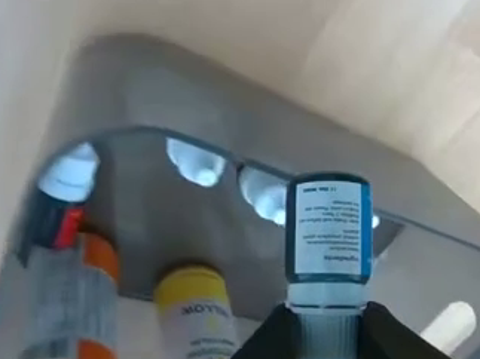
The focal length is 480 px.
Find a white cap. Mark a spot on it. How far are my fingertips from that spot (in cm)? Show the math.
Where the fingertips would meet: pixel (327, 324), depth ≈ 11.0 cm
White cap: pixel (67, 178), depth ≈ 16.6 cm
Forward = object depth − fingertip depth = 16.6 − 11.0 = 5.6 cm
Right of the fingertips ≈ -8.4 cm
Down from the fingertips ≈ -4.1 cm
Distance = √(forward² + right² + down²) = √(5.6² + (-8.4)² + (-4.1)²) = 10.9 cm
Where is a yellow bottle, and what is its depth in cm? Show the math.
Location: (196, 324)
Opposite edges: (164, 338), (233, 329)
Apparent size = √((233 − 164)² + (338 − 329)²) = 70 px
Real size ≈ 3.0 cm
Distance from the camera = focal length × real size / apparent size = 480 × 3.0 / 70 = 20.6 cm
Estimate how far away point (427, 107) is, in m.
0.220
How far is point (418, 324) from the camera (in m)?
0.248
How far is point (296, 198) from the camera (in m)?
0.104
